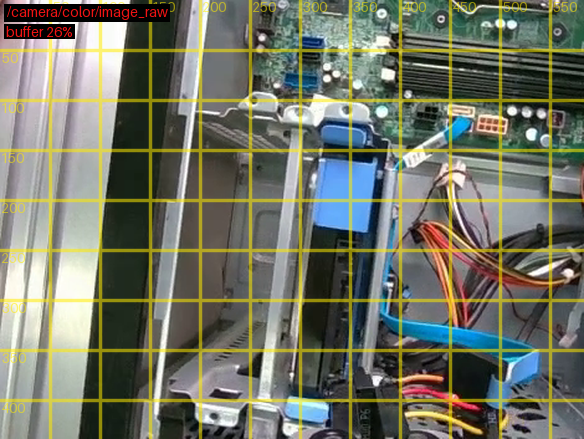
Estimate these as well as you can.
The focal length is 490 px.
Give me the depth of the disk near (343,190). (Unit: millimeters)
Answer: 189 millimetres
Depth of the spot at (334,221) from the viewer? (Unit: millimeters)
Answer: 190 millimetres
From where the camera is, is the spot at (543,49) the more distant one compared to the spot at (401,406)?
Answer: yep
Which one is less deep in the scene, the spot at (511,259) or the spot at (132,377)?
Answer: the spot at (132,377)
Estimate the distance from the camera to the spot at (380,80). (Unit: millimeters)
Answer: 325 millimetres
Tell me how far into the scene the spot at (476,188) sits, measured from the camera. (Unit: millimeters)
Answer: 325 millimetres
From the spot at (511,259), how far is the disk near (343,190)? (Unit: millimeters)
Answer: 141 millimetres
